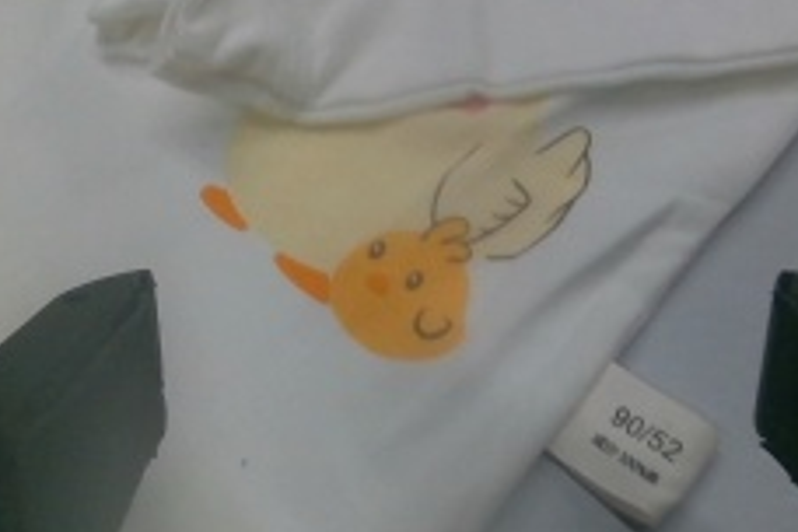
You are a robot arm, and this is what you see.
Find a size label. Give the pixel, then the depth in cm.
(x=631, y=456), 13.5 centimeters
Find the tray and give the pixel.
not in this picture
